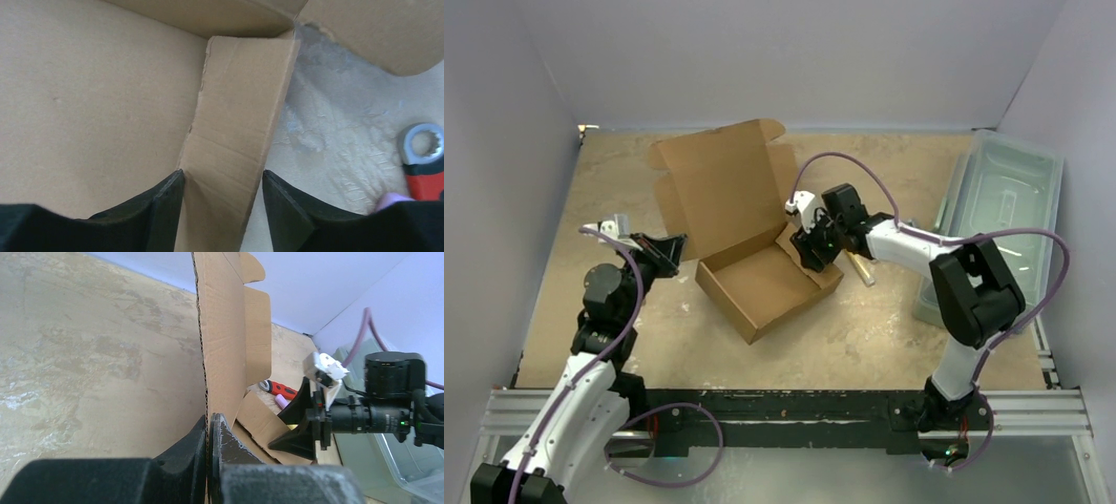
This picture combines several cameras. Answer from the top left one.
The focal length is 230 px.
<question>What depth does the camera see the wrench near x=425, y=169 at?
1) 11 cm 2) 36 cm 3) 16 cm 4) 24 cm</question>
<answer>3) 16 cm</answer>
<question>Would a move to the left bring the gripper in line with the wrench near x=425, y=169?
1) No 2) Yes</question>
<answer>1) No</answer>
